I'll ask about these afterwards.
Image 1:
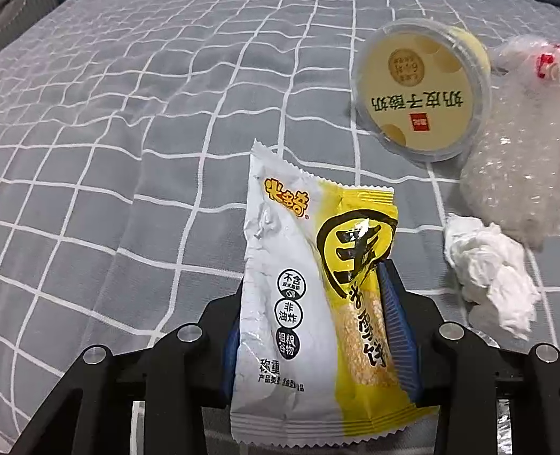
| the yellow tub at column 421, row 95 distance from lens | 16.1 centimetres |
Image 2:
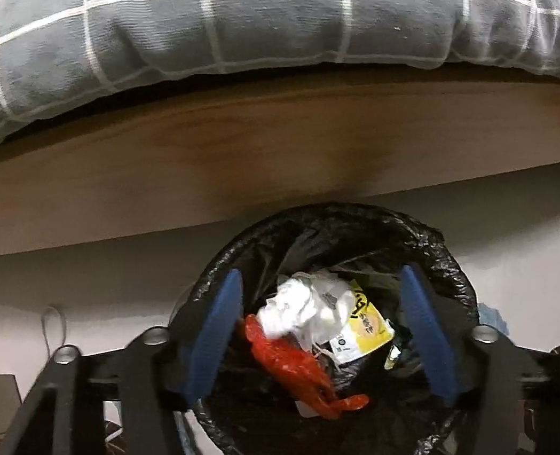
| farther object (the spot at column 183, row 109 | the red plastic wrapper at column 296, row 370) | the red plastic wrapper at column 296, row 370 |
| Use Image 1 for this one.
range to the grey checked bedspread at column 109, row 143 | 20.9 centimetres |
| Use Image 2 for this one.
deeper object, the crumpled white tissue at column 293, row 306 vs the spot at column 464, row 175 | the crumpled white tissue at column 293, row 306 |
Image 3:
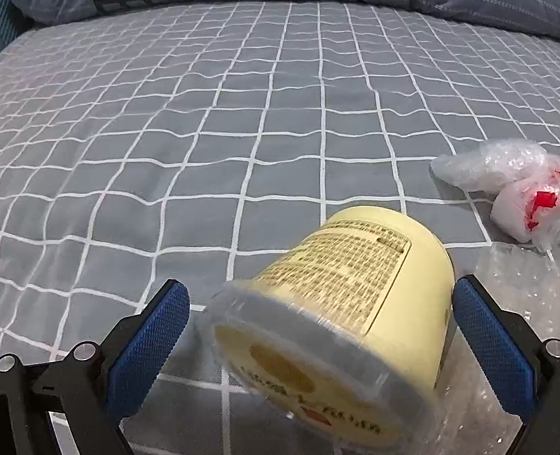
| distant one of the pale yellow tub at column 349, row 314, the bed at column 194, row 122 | the bed |
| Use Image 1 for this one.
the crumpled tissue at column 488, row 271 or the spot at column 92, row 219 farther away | the spot at column 92, row 219 |
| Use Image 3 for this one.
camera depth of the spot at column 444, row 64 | 34.2 centimetres |
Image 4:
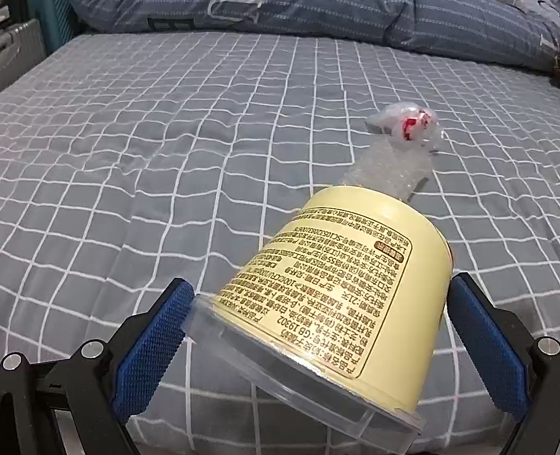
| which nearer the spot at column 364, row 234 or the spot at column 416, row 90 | the spot at column 364, row 234 |
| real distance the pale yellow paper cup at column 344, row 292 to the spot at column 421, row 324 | 2.7 centimetres |
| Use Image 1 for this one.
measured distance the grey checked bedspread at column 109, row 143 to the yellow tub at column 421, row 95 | 21.0 centimetres |
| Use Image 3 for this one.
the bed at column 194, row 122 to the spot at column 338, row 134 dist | 12.0 centimetres |
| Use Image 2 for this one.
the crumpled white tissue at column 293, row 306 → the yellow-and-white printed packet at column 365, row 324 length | 10.9 centimetres |
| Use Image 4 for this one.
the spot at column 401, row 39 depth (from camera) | 71.6 centimetres |
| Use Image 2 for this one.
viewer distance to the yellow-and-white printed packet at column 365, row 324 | 43.0 centimetres |
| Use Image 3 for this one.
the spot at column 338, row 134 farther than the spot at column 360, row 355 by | 17.3 centimetres |
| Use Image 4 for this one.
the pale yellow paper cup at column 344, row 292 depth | 8.3 centimetres |
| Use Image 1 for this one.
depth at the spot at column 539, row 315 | 11.9 centimetres |
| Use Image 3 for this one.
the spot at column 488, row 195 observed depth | 19.0 centimetres |
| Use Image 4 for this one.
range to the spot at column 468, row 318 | 9.0 centimetres |
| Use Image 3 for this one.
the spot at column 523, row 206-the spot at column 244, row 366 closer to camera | the spot at column 244, row 366 |
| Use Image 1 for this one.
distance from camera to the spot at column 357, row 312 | 10.6 centimetres |
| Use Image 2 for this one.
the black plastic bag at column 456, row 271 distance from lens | 28.2 centimetres |
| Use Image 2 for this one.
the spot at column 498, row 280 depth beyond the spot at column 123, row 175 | 31.7 centimetres |
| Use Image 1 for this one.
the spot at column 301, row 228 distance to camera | 12.1 centimetres |
